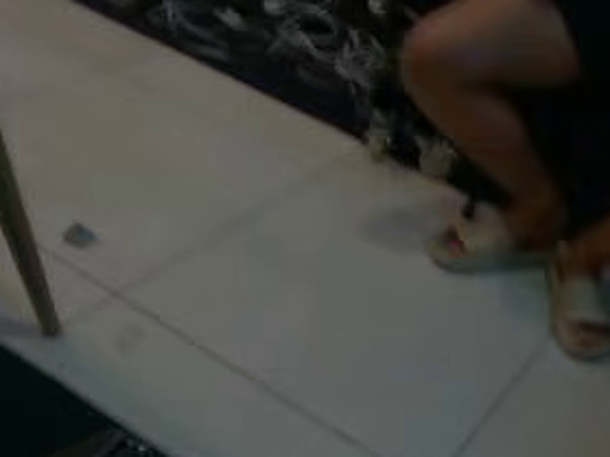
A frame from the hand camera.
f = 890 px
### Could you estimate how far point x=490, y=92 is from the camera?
approx. 1378 mm

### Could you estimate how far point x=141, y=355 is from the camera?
approx. 1218 mm

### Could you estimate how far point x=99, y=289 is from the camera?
approx. 1319 mm

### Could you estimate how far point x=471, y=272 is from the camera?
approx. 1523 mm

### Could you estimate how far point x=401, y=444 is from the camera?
approx. 1163 mm

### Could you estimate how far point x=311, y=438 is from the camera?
approx. 1142 mm

